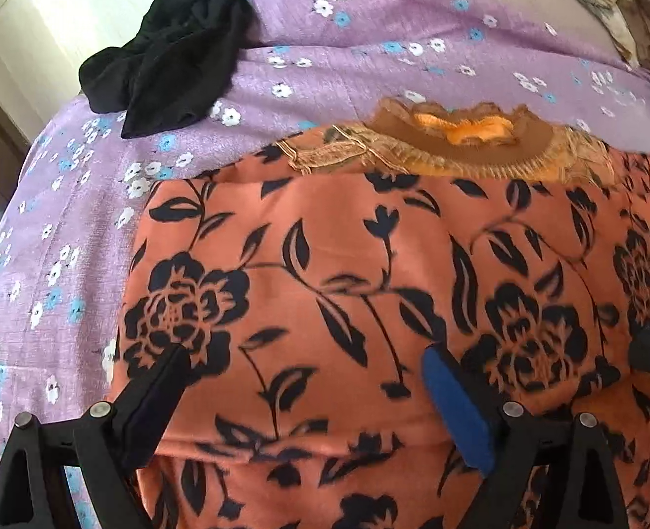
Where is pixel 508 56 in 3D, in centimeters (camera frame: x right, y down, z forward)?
(25.4, -27.5, 28.2)

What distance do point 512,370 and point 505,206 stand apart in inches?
3.62

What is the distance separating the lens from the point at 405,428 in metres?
0.11

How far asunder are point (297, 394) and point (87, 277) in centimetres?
19.4

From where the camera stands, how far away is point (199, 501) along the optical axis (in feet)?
0.32

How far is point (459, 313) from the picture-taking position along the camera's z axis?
12.8cm

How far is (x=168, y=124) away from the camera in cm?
27.2

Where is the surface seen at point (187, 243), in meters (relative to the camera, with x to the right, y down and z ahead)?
(-0.081, -0.012, 0.167)

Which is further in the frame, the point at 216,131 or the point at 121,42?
the point at 121,42

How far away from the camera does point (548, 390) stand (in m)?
0.10

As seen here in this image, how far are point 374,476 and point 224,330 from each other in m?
0.10

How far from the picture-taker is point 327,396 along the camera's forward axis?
0.12m

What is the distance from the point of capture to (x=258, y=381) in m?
0.12

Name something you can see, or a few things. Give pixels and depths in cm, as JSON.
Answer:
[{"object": "purple flowered bedspread", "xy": [354, 50], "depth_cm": 29.1}, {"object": "crumpled black garment", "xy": [176, 55], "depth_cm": 27.3}]

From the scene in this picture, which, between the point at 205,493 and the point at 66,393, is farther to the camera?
the point at 66,393

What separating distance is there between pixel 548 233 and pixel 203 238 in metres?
0.20

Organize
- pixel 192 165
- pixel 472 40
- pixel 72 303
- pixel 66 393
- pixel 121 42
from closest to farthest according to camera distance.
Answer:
pixel 66 393 → pixel 72 303 → pixel 192 165 → pixel 472 40 → pixel 121 42

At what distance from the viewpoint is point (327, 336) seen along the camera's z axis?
5.22 inches
